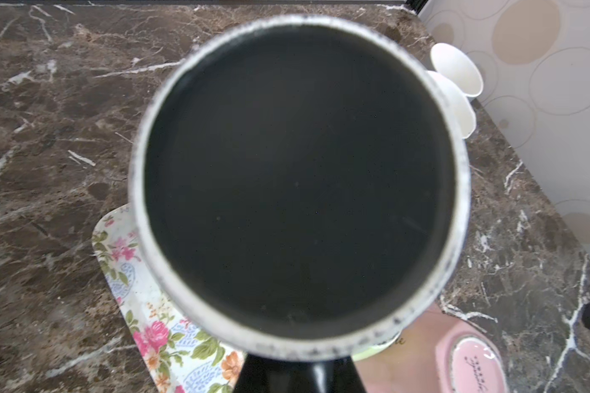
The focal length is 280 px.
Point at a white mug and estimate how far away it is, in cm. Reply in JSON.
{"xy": [452, 63], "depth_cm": 37.9}
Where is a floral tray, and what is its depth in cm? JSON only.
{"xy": [194, 366], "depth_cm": 22.5}
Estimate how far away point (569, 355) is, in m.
0.366
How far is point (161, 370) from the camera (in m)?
0.215
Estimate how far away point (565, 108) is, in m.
0.497
